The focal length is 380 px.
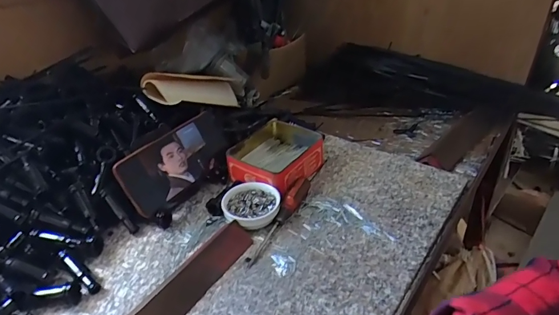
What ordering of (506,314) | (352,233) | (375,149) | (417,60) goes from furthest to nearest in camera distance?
(417,60)
(375,149)
(352,233)
(506,314)

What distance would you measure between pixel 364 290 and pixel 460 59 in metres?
0.830

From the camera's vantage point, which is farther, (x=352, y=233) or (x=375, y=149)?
(x=375, y=149)

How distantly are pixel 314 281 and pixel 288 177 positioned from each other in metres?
0.155

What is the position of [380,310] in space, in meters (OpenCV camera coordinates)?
(0.101, 0.152, 0.383)

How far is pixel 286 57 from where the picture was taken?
33.18 inches

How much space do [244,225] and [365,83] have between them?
487 millimetres

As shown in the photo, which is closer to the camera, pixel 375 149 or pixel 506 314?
pixel 506 314

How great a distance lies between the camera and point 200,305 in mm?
396

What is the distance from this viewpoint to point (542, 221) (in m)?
1.478

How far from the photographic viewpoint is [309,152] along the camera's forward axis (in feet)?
1.846

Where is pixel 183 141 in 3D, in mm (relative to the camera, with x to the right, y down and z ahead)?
(-133, -22, 535)

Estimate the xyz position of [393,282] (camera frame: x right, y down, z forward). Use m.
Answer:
(0.121, 0.133, 0.408)

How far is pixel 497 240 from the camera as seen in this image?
147.1 centimetres

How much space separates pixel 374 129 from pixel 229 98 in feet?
0.965

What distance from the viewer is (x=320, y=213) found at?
502 mm

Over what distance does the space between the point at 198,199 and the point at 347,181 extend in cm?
21.7

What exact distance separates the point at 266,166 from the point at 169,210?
5.94 inches

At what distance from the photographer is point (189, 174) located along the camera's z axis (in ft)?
1.745

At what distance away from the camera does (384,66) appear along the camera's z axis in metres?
0.824

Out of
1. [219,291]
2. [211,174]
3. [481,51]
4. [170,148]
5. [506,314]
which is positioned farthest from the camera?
[481,51]

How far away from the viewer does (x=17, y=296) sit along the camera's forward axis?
38.8cm

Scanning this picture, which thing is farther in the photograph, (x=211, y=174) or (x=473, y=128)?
(x=473, y=128)
